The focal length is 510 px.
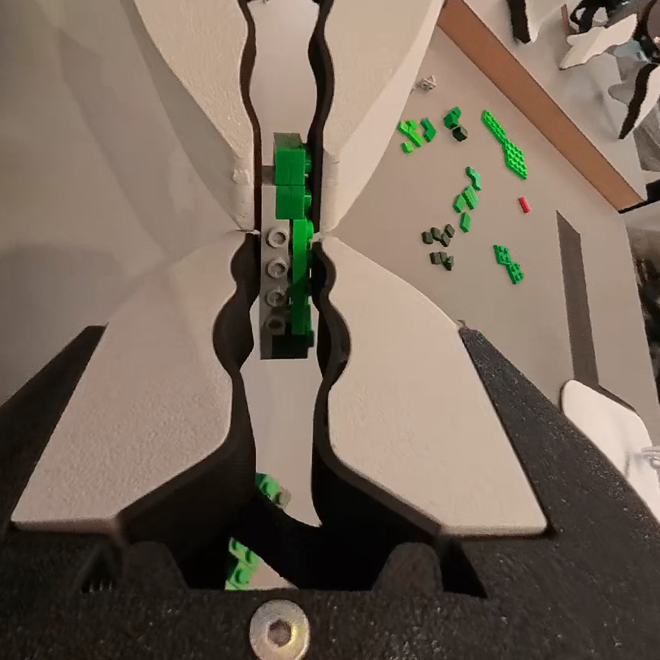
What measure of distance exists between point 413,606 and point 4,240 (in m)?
0.187

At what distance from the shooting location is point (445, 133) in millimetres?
424

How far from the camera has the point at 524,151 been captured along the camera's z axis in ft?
1.739

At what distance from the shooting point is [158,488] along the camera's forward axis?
67mm

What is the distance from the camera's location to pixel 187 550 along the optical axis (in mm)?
74

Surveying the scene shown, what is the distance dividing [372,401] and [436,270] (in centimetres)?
29.8

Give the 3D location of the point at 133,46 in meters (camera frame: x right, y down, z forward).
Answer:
(-0.097, -0.140, 0.231)

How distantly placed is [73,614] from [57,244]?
0.173 m

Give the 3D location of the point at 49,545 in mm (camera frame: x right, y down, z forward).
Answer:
(-33, 25, 61)

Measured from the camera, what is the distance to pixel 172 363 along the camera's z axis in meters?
0.085

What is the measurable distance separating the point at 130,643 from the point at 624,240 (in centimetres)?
74.1

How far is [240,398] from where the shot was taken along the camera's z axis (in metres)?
0.081

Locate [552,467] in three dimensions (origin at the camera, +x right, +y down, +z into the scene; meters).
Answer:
(0.030, 0.018, 0.075)

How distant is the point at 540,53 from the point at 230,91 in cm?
56.9

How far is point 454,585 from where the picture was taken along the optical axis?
67mm

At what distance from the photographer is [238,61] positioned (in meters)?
0.100

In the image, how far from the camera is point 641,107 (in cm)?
63.5
